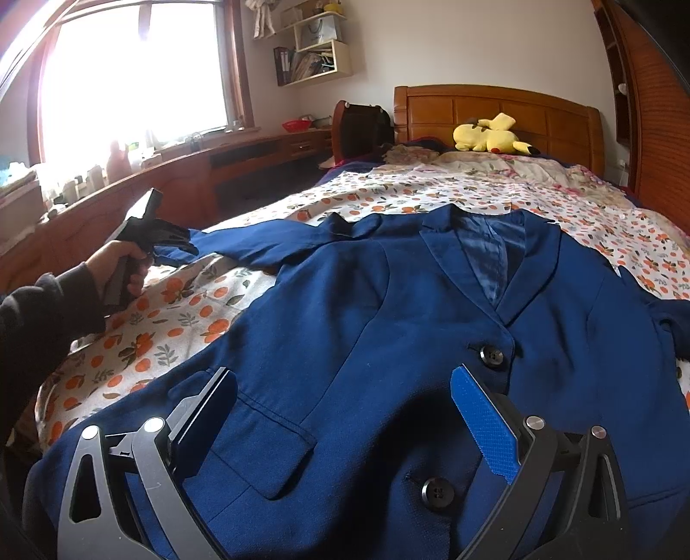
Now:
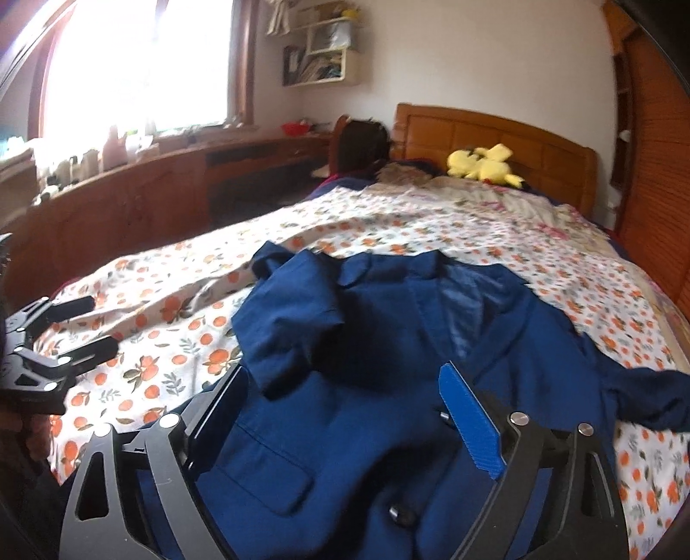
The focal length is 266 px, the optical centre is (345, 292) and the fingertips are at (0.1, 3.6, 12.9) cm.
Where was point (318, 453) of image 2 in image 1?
[319, 414]
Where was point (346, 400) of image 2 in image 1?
[355, 347]
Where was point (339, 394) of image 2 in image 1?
[346, 342]
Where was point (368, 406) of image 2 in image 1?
[381, 351]
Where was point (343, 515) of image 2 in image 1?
[350, 495]
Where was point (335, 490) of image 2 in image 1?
[339, 459]
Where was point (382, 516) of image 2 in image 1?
[405, 496]
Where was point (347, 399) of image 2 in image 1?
[356, 346]
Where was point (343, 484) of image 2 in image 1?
[349, 451]
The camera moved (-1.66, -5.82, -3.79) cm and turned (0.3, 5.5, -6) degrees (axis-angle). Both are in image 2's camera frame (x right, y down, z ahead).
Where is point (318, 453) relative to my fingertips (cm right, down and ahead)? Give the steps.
In image 1: (319, 414)
Lens distortion: too large to triangulate
Depth ≈ 19.1 cm
Right of the camera ≈ -2.3 cm
Down from the camera ≈ 13.4 cm
Offset = (right, down, depth) - fingertips = (-2.3, 13.4, 19.1) - (0.1, 3.6, 12.9) = (-2.4, 9.8, 6.2) cm
Between the fingers? no
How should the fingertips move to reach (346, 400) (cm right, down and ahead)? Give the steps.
In image 1: (355, 347)
Lens distortion: too large to triangulate
Depth ≈ 23.8 cm
Right of the camera ≈ 0.2 cm
Down from the camera ≈ 10.3 cm
Offset = (right, down, depth) - fingertips = (0.2, 10.3, 23.8) - (0.1, 3.6, 12.9) = (0.1, 6.7, 10.9) cm
Between the fingers? no
